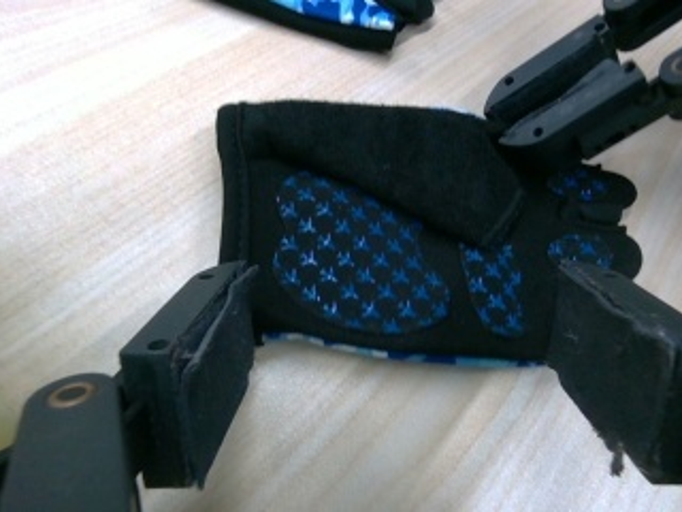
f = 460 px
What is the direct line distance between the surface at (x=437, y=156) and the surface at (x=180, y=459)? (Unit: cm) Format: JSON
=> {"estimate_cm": 10.0}
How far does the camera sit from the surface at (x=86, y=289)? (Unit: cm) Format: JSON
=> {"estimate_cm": 11.4}
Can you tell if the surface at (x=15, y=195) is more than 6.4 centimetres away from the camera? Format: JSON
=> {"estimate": true}
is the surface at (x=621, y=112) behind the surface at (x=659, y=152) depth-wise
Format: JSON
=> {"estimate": false}
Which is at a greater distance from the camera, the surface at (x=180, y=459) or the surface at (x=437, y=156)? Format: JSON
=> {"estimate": "surface at (x=437, y=156)"}
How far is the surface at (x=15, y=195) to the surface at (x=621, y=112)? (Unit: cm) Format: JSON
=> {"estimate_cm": 16.2}
